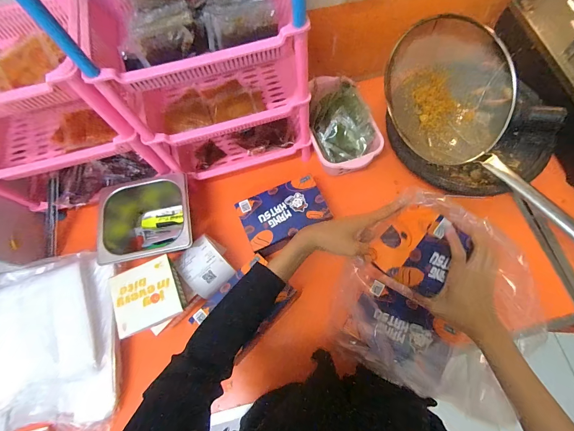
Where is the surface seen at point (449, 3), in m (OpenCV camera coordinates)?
(0.390, -0.504, 0.681)

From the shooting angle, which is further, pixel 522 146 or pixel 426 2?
pixel 426 2

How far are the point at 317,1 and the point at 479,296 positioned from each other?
68.2 cm

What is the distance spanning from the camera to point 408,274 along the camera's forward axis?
40.0 cm

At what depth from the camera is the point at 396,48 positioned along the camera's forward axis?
0.562m

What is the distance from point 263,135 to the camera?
2.202 ft

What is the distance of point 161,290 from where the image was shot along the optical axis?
1.656 feet

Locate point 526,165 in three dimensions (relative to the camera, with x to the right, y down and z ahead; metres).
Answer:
(0.504, -0.105, 0.585)

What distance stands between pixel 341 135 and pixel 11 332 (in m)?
0.684

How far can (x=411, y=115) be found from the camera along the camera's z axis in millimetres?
637

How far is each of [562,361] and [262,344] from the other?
4.351 ft

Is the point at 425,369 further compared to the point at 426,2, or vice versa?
the point at 426,2

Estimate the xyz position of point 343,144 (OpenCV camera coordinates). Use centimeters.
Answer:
(12.6, -15.5, 63.8)

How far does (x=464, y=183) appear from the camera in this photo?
1.920ft

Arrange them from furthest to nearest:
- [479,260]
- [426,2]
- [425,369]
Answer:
[426,2] → [425,369] → [479,260]

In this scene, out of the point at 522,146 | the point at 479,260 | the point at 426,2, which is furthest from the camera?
the point at 426,2

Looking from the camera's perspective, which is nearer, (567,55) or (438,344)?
(438,344)

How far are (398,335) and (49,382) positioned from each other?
0.571m

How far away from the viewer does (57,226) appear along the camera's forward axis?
0.625 meters

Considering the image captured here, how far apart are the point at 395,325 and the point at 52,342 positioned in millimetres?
573

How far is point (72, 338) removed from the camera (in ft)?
1.655

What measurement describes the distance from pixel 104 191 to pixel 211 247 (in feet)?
0.847

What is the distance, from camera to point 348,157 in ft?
2.108
